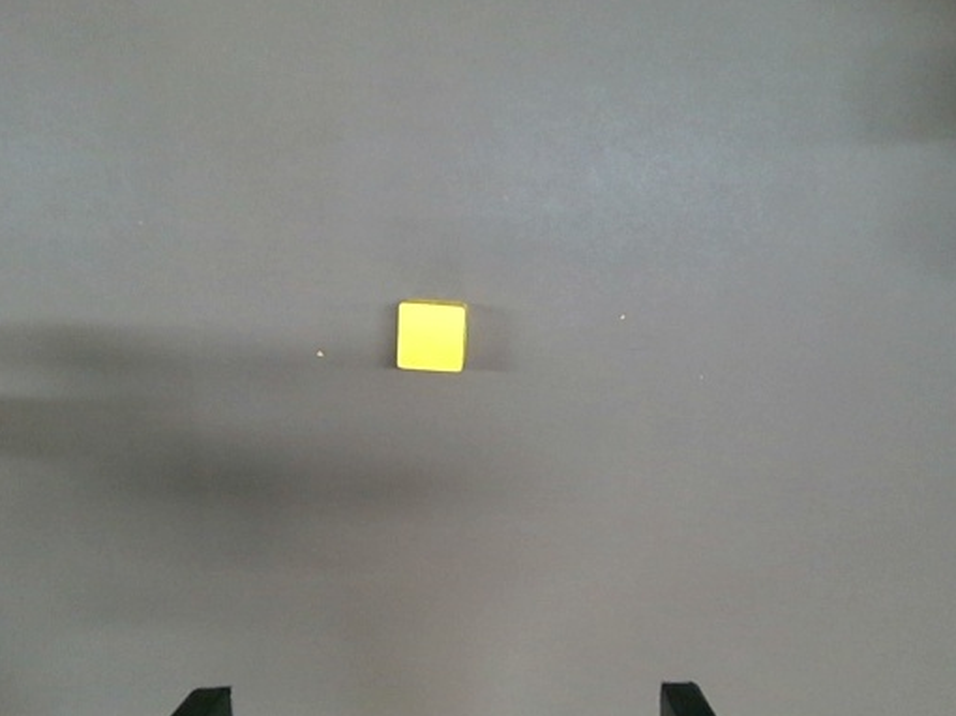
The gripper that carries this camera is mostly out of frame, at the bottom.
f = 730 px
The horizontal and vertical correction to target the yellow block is thirty-four millimetres left and ninety-five millimetres up.
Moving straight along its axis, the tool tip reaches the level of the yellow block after three hundred eighty-nine millimetres.
